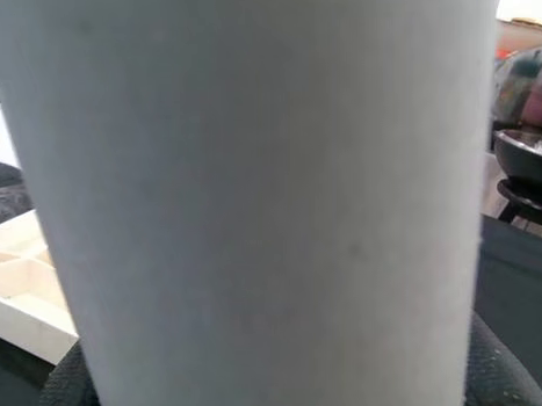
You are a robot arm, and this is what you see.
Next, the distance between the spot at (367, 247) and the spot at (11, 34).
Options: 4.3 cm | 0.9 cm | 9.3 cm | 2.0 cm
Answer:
4.3 cm
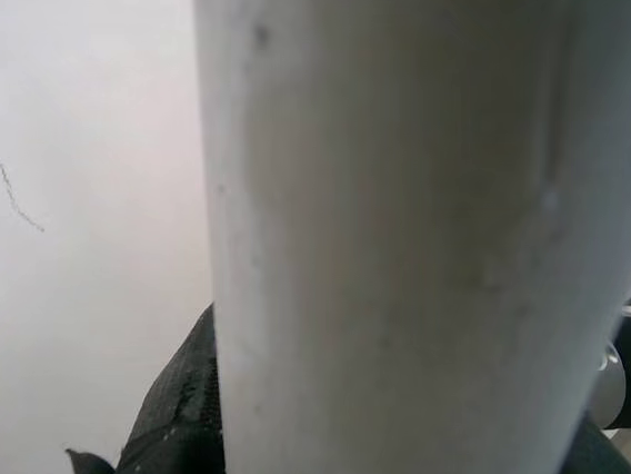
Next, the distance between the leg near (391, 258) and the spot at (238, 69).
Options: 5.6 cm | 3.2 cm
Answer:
3.2 cm
